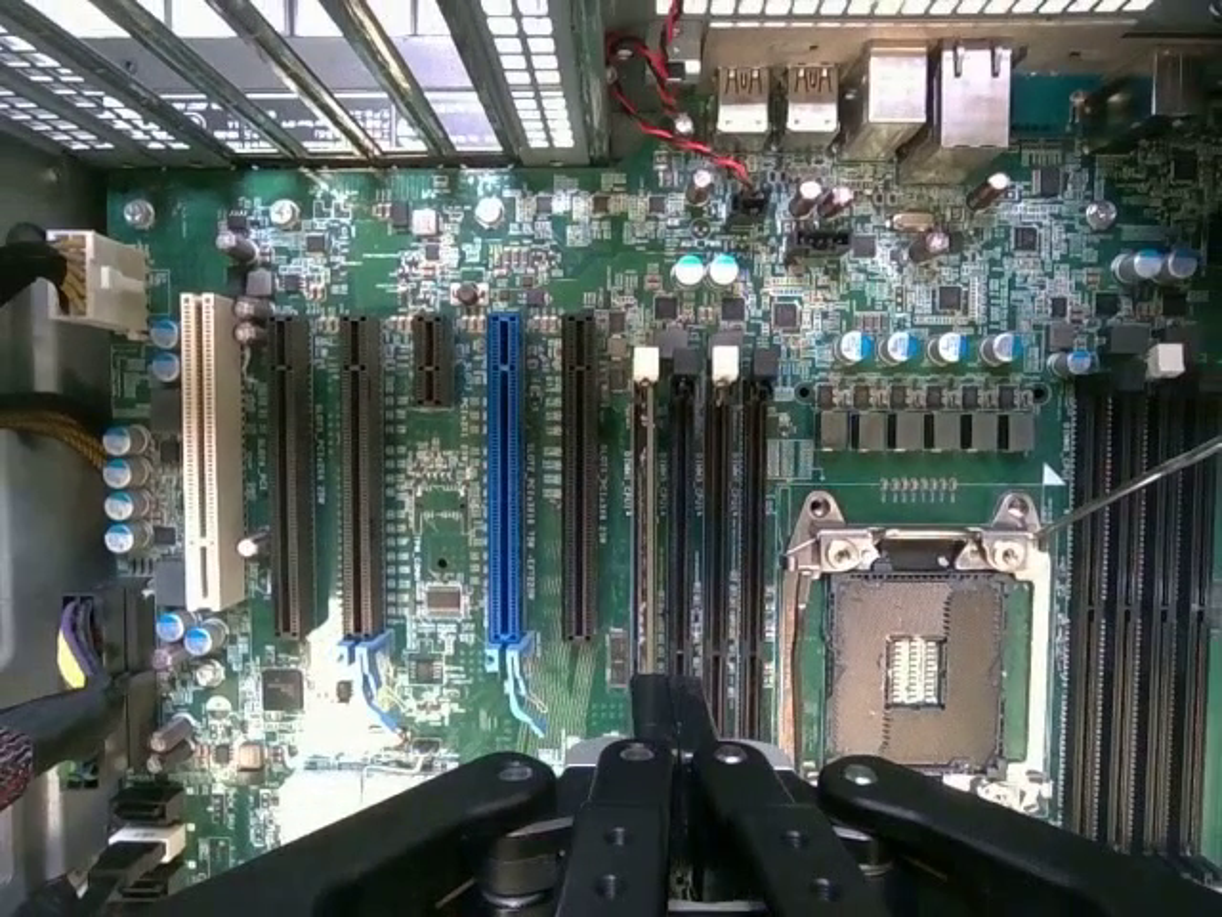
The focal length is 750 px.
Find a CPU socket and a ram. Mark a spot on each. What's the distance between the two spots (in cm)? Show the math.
CPU socket: at (915, 658), depth ≈ 21.2 cm
Ram: at (642, 516), depth ≈ 21.2 cm
Offset in the image plane ≈ 8.7 cm
Depth offset = 21.2 - 21.2 = 0.0 cm
Total distance = sqrt(offset in the image plane^2 + depth offset^2) = sqrt(8.7^2 + 0.0^2) = 8.7 cm
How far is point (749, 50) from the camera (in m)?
0.18
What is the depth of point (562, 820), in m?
0.10
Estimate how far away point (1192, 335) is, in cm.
20.7
